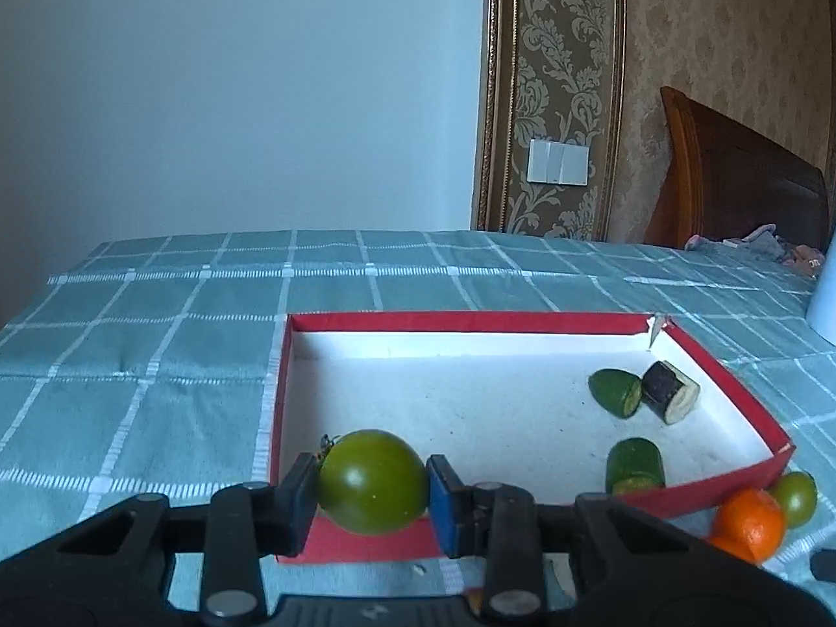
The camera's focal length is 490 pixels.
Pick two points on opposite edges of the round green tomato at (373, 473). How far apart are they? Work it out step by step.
Real span: about 3.0 cm
Edges: (373, 430), (373, 534)
Span in pixels = 534 - 430 = 104 px
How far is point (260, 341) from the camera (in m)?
0.378
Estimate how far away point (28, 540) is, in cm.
18.4
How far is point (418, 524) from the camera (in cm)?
18.4
